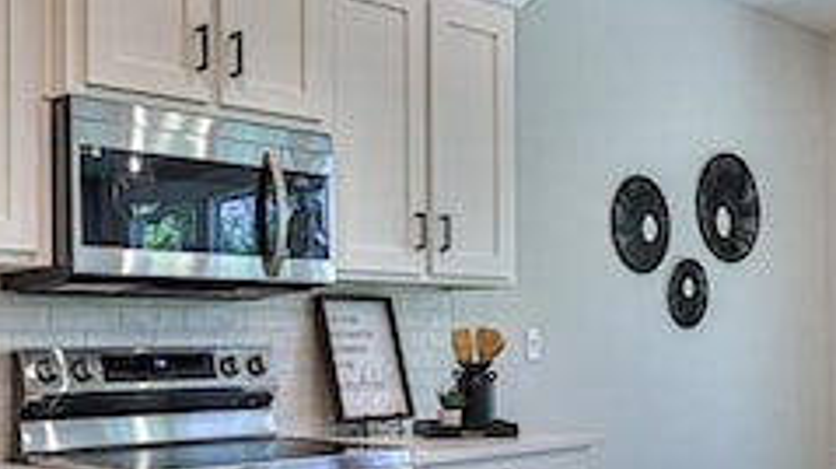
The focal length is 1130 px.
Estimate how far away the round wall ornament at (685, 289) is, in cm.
472.1
